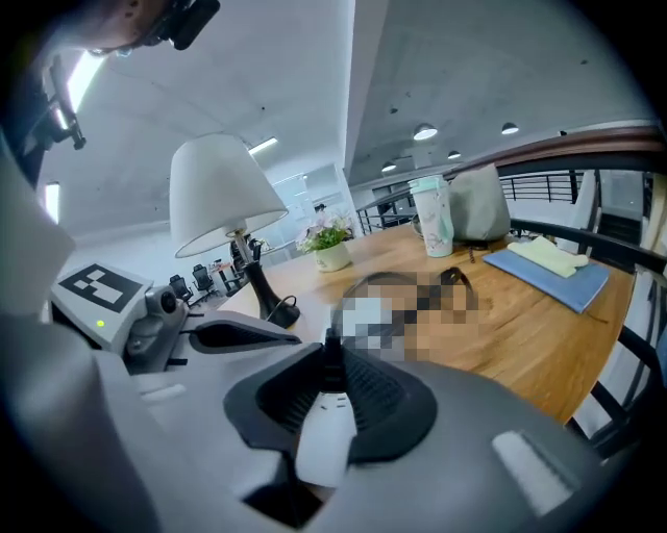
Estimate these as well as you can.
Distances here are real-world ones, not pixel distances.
- Distance between the point at (310, 231) and the point at (277, 212) please
No need to be exact. Tell me briefly.
- roughly 0.18 metres
- Please compare the point at (378, 237) and the point at (342, 264) and say which is nearer to the camera. Answer in a sentence.
- The point at (342, 264) is the nearer one.
- Compared with the point at (310, 231), is the point at (277, 212) closer to the camera? (yes/no)
- Yes
